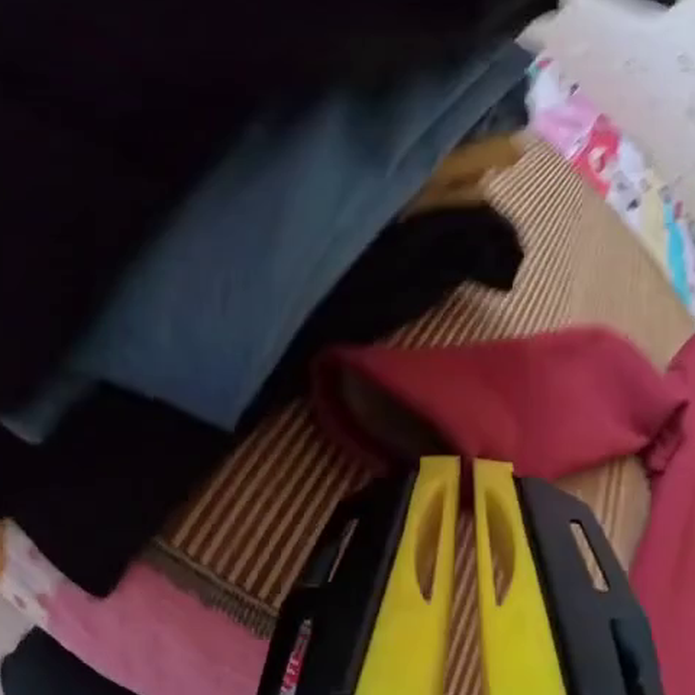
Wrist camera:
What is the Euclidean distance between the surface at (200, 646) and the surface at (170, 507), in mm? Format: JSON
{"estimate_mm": 72}
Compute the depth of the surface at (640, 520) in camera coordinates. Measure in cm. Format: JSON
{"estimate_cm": 30.7}
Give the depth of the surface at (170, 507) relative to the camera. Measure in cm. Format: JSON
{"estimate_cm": 19.5}
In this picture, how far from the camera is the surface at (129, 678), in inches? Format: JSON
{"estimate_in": 5.9}
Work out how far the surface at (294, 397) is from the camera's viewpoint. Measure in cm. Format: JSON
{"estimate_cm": 25.5}
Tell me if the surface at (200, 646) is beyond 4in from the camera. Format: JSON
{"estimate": true}
